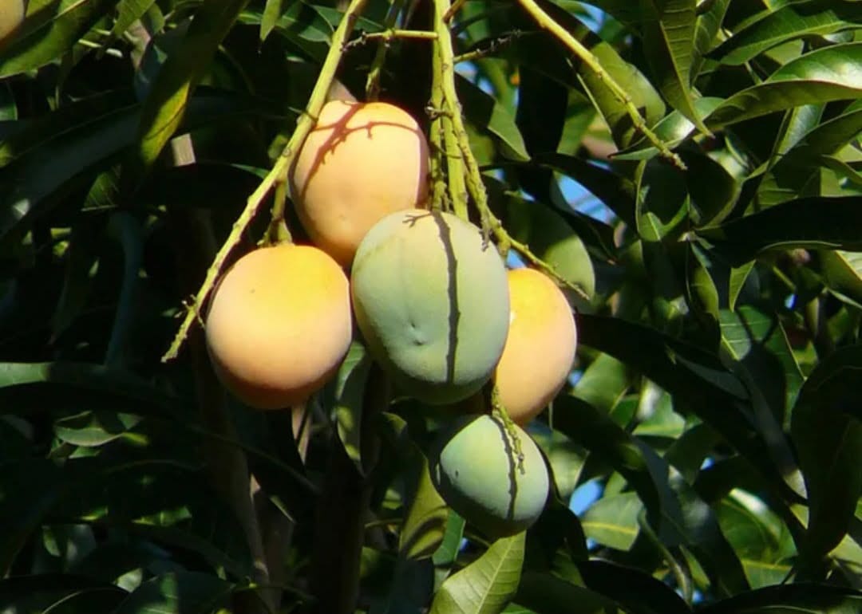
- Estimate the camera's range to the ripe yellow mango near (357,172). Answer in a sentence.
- Its depth is about 138 cm.
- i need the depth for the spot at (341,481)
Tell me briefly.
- Close to 171 cm.
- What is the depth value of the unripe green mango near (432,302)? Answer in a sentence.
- The camera is 132 cm from the unripe green mango near (432,302).
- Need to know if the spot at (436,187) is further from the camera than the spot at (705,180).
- No.
